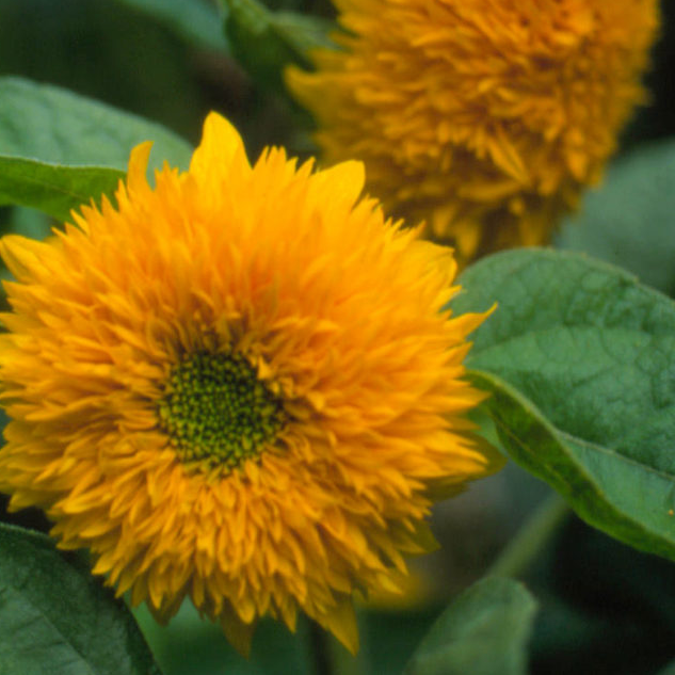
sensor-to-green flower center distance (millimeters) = 368
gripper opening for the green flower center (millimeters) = 27
